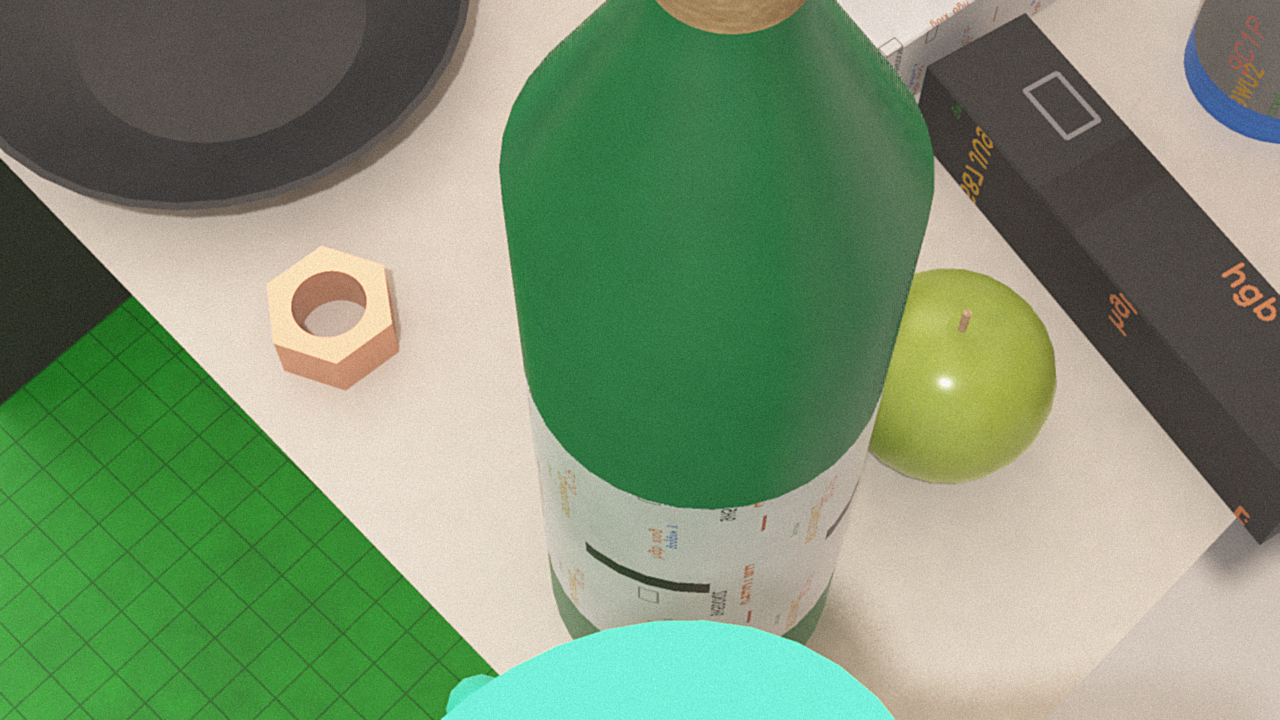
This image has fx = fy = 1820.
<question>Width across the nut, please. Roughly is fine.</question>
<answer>About 4 centimetres</answer>
